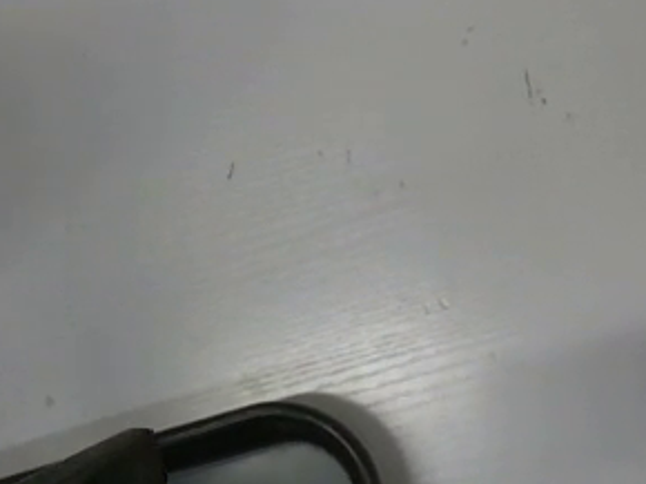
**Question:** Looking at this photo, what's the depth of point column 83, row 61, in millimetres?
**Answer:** 368 mm.

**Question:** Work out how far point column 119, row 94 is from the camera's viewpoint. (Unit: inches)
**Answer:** 14.2 in.

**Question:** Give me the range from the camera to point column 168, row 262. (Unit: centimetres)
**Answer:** 34.9 cm.

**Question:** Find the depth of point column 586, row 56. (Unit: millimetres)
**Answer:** 305 mm.

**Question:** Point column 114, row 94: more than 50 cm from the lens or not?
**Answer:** No.

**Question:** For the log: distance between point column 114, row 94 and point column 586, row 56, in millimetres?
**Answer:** 182 mm.

